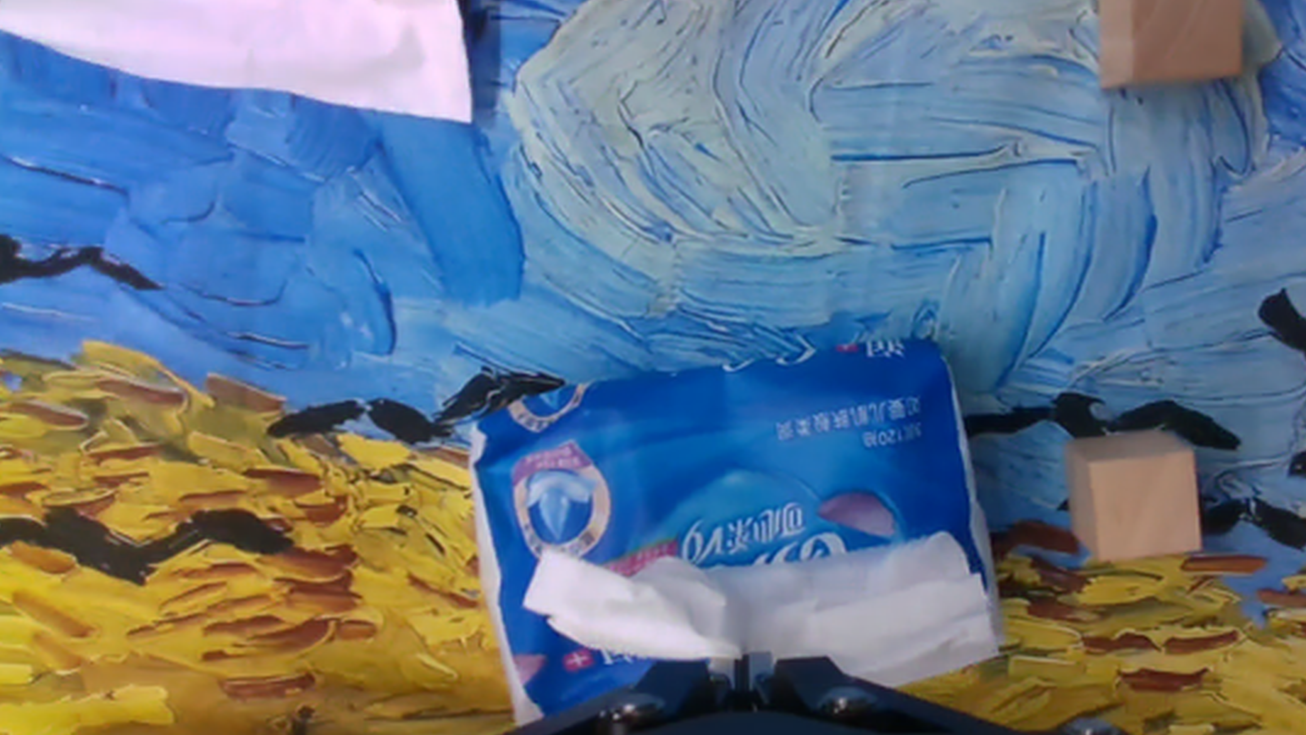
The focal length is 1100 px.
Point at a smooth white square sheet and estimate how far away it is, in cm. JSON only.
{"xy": [242, 13], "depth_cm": 32.2}
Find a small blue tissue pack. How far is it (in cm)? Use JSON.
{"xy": [733, 492], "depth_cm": 29.9}
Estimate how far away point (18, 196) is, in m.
0.333
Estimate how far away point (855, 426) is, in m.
0.295
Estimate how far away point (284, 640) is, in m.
0.354
